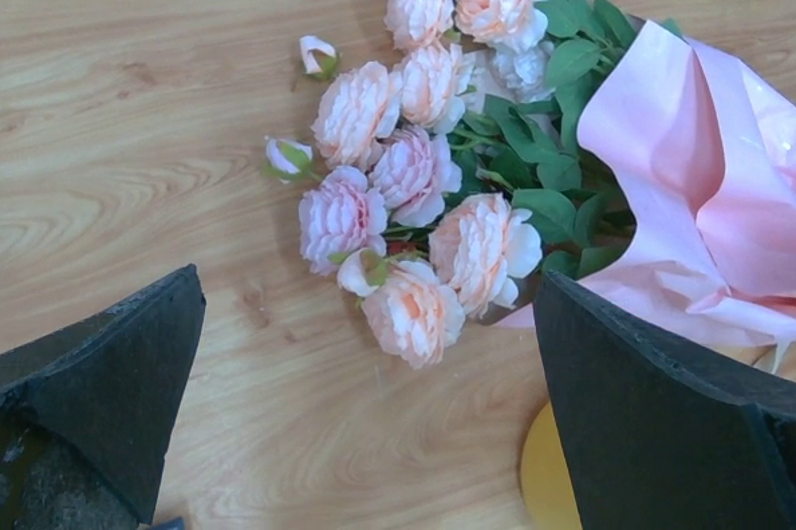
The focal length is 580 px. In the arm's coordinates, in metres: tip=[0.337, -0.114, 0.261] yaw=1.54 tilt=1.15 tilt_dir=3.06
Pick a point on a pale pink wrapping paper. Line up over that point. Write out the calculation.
Pale pink wrapping paper: at (752, 232)
Going straight down, the gripper lands at: (320, 331)
Error right in the picture: about 0.301 m
Error up in the picture: about 0.072 m
Picture right, in the arm's axes = (cos(yaw), sin(yaw)) = (cos(1.54), sin(1.54)) = (0.031, 1.000)
Picture up, in the arm's axes = (-sin(yaw), cos(yaw)) = (-1.000, 0.031)
Move = error right * picture right + error up * picture up = 0.301 * (0.031, 1.000) + 0.072 * (-1.000, 0.031) = (-0.063, 0.303) m
New position = tip + move = (0.337, -0.114) + (-0.063, 0.303) = (0.274, 0.189) m
Distance to move = sqrt((-0.063)^2 + 0.303^2) = 0.309 m
Already lined up (within 0.02 m)? 0.309 >= 0.02, so no
